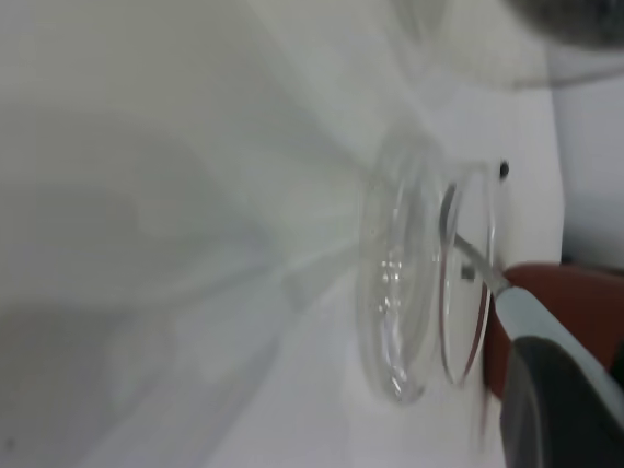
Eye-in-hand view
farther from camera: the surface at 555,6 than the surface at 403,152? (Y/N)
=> N
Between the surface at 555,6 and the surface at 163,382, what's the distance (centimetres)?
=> about 14.9 centimeters
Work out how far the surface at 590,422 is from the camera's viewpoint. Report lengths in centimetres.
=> about 9.3 centimeters
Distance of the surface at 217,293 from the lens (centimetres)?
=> about 12.3 centimeters
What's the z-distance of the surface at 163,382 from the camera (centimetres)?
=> about 11.0 centimeters
